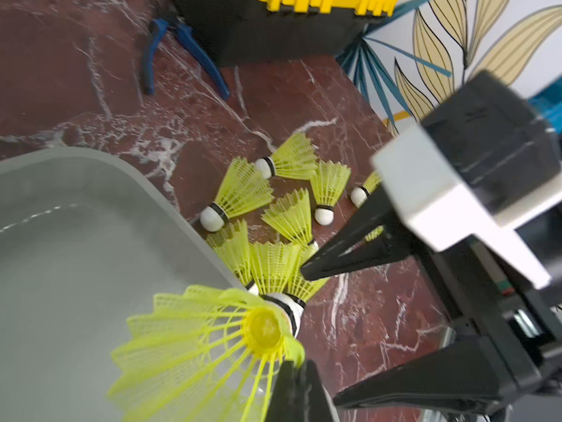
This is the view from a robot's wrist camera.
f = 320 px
- Would the neon yellow shuttlecock at (292, 162) go between two walls 0.028 m apart? (Y/N)
= N.
- How far away does the neon yellow shuttlecock at (292, 162) sit from the point where this was shot, in m?
= 0.425
